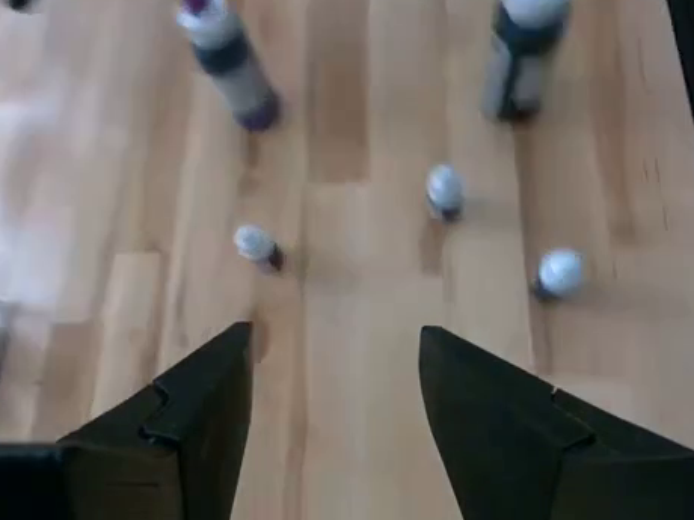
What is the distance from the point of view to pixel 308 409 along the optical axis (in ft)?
0.912

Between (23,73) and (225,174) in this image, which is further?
(23,73)

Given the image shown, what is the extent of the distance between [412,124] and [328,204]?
76 millimetres

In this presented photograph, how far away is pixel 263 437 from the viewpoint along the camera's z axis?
0.908ft

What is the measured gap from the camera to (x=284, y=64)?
1.166 feet

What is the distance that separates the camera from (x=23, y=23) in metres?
0.423

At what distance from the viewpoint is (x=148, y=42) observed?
387mm

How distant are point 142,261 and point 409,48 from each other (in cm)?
23.5

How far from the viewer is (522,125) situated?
0.308m

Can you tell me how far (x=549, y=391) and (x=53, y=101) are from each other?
44.1cm

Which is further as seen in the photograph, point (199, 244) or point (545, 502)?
point (199, 244)

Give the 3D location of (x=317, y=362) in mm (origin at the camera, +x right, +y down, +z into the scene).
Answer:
(-18, 60, 285)

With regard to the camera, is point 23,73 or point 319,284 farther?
point 23,73

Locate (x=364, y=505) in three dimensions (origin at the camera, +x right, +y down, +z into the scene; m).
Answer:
(0.009, 0.130, 0.258)

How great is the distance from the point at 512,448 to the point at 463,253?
224 mm

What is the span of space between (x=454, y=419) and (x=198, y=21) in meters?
0.247

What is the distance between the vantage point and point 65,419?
29.9 centimetres

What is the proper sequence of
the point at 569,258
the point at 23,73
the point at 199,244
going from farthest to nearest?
the point at 23,73 → the point at 199,244 → the point at 569,258

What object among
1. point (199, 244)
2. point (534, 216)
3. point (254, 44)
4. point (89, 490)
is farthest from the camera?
point (254, 44)

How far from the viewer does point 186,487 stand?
0.059 m

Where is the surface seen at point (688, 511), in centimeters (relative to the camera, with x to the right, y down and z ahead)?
(3.0, 2.3, 4.6)

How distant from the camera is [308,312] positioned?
0.295 metres

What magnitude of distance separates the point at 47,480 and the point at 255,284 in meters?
0.276
